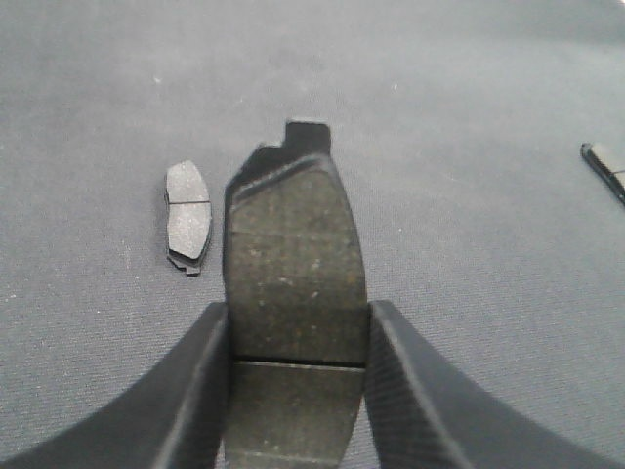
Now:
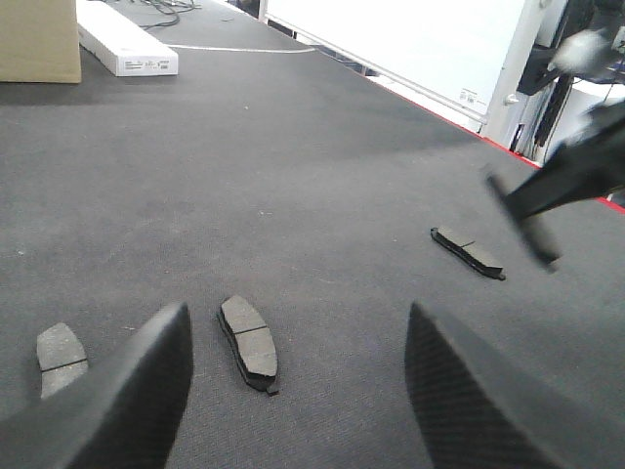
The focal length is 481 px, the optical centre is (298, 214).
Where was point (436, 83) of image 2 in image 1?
out of view
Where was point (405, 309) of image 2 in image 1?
[529, 227]
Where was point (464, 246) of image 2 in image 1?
[617, 173]
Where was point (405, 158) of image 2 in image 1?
[574, 51]
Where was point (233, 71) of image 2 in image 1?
out of view
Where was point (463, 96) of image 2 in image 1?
out of view
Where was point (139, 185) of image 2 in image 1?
[273, 28]
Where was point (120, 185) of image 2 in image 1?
[255, 25]
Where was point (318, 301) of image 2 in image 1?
[437, 197]
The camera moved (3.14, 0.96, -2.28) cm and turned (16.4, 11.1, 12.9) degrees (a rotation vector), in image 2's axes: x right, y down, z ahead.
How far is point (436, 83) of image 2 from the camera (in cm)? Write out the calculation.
Same point in image 1: out of view, so can't triangulate
Estimated depth ~ 120.2 cm
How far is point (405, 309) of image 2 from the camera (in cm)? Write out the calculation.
Same point in image 1: (529, 227)
Lens distortion: small
With the camera's turn undone = (529, 227) rotated by (-16.4, -11.1, -12.9) degrees = (441, 322)
Disparity in x = 441 - 405 = 36 px
Pixels from centre = 441 - 298 = 143 px
Depth = (focal length * move right - pixels from centre * move ahead) / disparity = (481 * 3.14 - 143 * (-2.28)) / 36 = (1510.34 - (-326.04)) / 36 = 1836.38 / 36 = 51.0 cm
